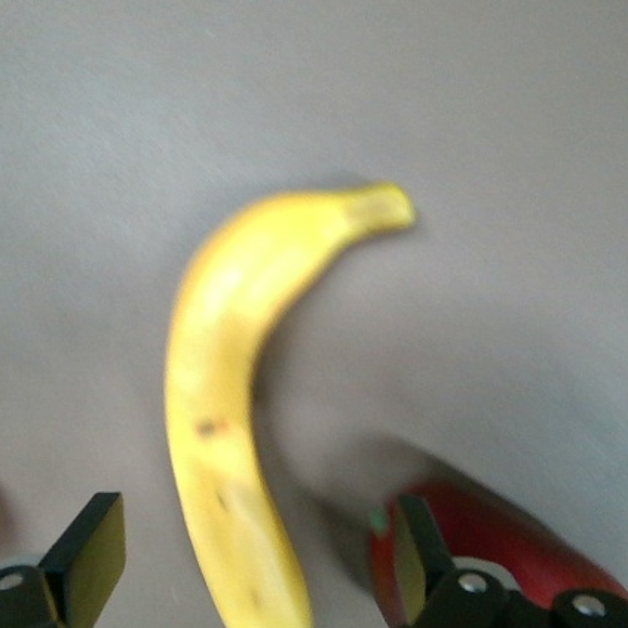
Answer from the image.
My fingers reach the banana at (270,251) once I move zero centimetres right, eight centimetres up and five centimetres forward.
